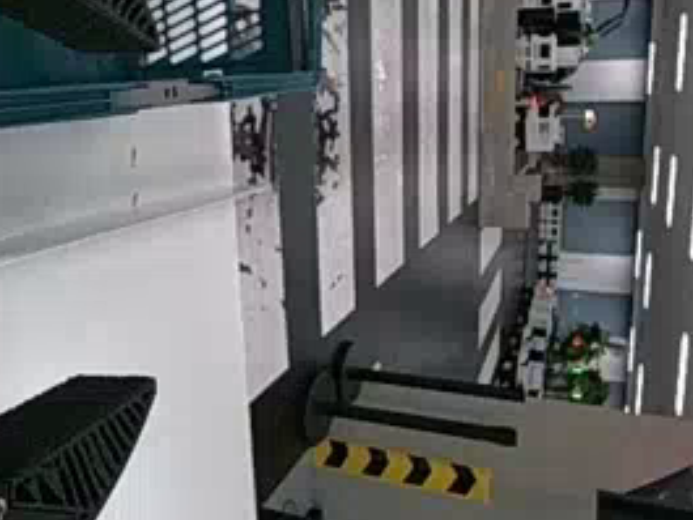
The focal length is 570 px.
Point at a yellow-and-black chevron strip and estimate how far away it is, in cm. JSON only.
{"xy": [398, 469], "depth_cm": 243.2}
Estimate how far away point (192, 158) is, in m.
0.514
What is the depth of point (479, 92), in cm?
628.5
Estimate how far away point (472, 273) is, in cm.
636.4
